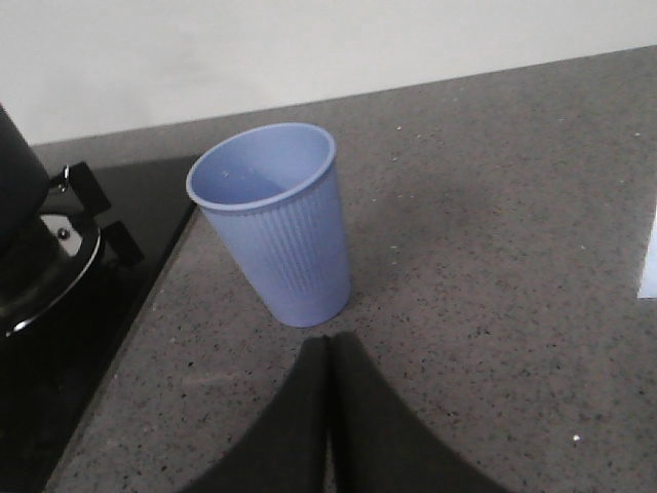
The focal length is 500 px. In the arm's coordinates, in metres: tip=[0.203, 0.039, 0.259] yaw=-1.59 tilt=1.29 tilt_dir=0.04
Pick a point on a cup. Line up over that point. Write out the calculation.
Cup: at (263, 185)
Spot straight below the gripper: below the picture
Offset right in the picture ≈ -0.054 m
Offset up in the picture ≈ 0.191 m
Picture right, in the arm's axes = (cos(yaw), sin(yaw)) = (cos(-1.59), sin(-1.59)) = (-0.019, -1.000)
Picture up, in the arm's axes = (-sin(yaw), cos(yaw)) = (1.000, -0.019)
Move = offset right × picture right + offset up × picture up = -0.054 × (-0.019, -1.000) + 0.191 × (1.000, -0.019) = (0.192, 0.050) m
Goal = tip + move = (0.203, 0.039) + (0.192, 0.050) = (0.395, 0.089) m
Distance to move = √(0.192² + 0.050²) = 0.198 m
Lined up before moving (within 0.02 m)? 0.198 ≥ 0.02, so no
